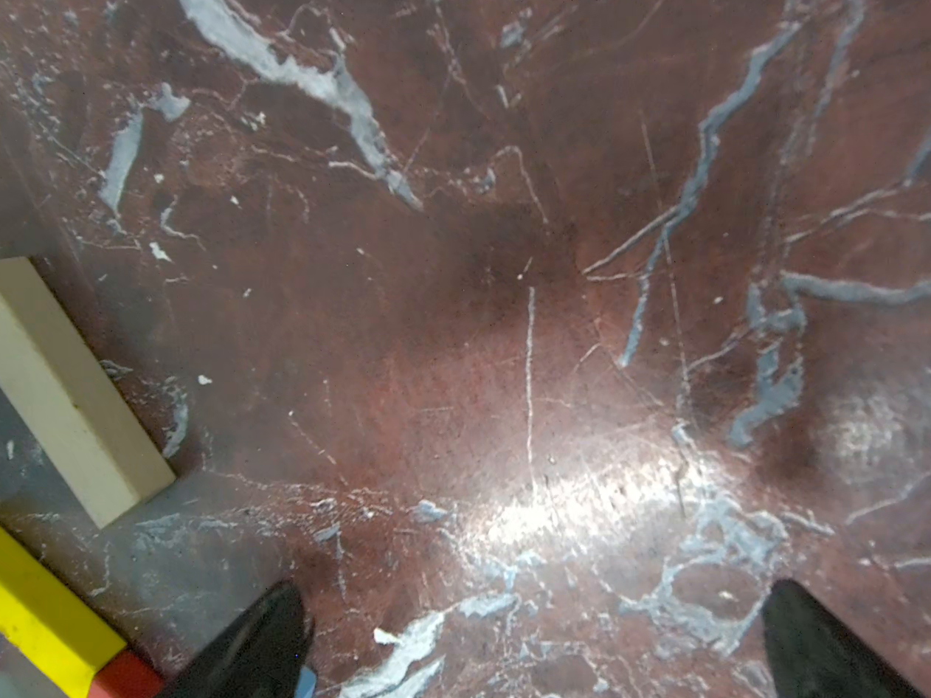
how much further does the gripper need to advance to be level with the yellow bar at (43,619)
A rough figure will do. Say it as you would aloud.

Seventy-one millimetres

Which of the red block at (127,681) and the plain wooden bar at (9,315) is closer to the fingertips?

The plain wooden bar

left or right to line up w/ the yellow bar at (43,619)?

Left

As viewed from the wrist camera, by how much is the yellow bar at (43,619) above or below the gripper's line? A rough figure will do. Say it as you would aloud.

One hundred twelve millimetres down

